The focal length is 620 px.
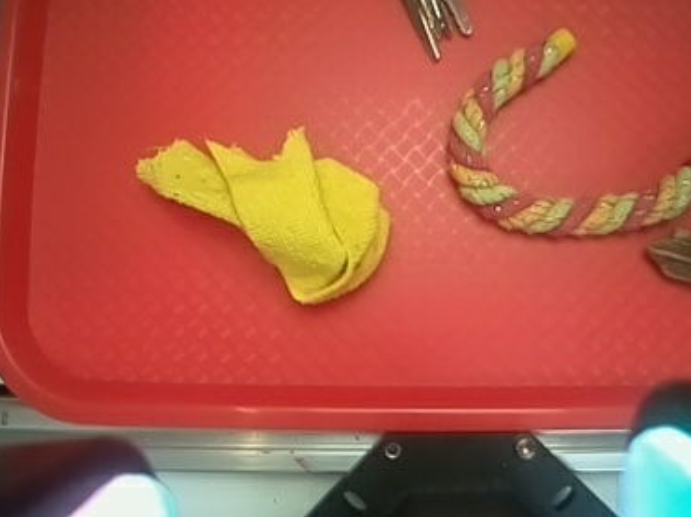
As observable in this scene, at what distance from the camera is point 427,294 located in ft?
0.961

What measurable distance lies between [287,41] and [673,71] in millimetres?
195

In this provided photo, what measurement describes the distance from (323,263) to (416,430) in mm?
88

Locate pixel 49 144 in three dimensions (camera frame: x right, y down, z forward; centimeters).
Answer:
(-14.9, -5.7, 31.6)

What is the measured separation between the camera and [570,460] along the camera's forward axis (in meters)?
0.279

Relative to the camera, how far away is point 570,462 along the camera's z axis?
279 mm

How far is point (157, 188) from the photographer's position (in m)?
0.295

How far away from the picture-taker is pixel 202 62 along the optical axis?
0.313 m

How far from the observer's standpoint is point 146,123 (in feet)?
1.027

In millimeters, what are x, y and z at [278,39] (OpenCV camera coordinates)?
(-34, -110, 311)

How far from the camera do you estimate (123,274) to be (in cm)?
30.6

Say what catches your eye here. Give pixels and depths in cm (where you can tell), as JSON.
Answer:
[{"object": "tray", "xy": [587, 344], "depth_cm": 28.4}, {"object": "curved striped rope toy", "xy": [572, 216]}, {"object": "crumpled yellow cloth", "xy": [284, 216], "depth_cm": 25.4}]

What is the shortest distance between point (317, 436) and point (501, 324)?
10.2 centimetres

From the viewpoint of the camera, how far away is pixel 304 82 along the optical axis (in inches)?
12.12

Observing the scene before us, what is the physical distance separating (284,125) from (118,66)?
91 mm
